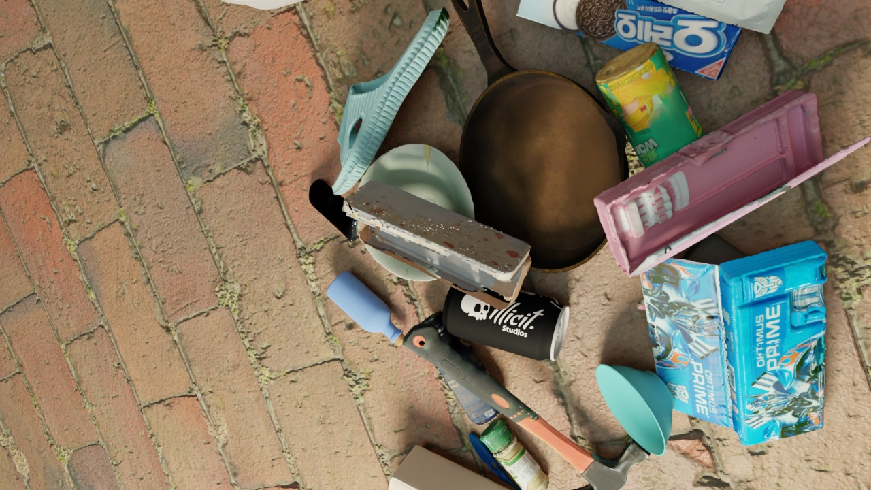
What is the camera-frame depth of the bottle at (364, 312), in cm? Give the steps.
Edge pixels: (332, 281), (400, 343)
True size across the view ≈ 13.2 cm
Size in pixels = √((400 − 332)² + (343 − 281)²) = 92 px
Focal length ≈ 620 px
Distance from the camera = focal length × true size / size in pixels = 620 × 13.2 / 92 = 89.0 cm
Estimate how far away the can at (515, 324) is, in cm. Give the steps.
Edge pixels: (443, 305), (565, 335)
True size across the view ≈ 15.9 cm
Size in pixels = √((565 − 443)² + (335 − 305)²) = 126 px
Distance from the camera = focal length × true size / size in pixels = 620 × 15.9 / 126 = 78.2 cm
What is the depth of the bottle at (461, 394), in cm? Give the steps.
Edge pixels: (429, 316), (491, 420)
True size across the view ≈ 16.5 cm
Size in pixels = √((491 − 429)² + (420 − 316)²) = 121 px
Distance from the camera = focal length × true size / size in pixels = 620 × 16.5 / 121 = 84.5 cm
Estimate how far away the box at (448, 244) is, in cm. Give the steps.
Edge pixels: (343, 203), (524, 281)
True size across the view ≈ 23.2 cm
Size in pixels = √((524 − 343)² + (281 − 203)²) = 197 px
Distance from the camera = focal length × true size / size in pixels = 620 × 23.2 / 197 = 73.0 cm
